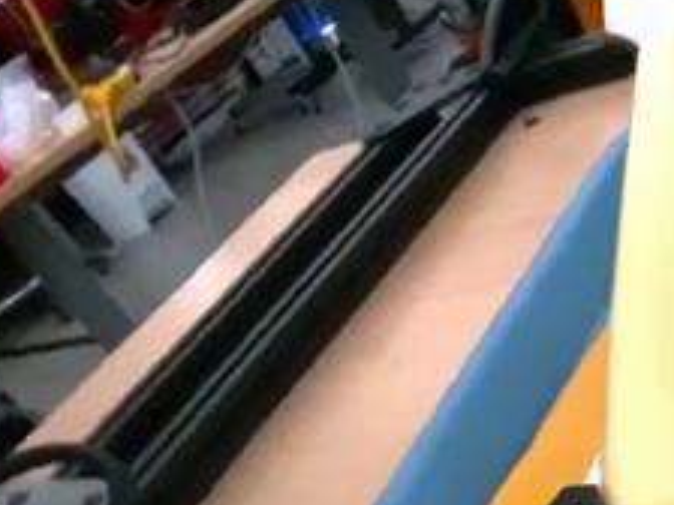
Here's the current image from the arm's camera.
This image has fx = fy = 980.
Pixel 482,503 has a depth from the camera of 25 cm.
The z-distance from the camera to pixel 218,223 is 375 cm.
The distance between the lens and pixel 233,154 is 453 cm.
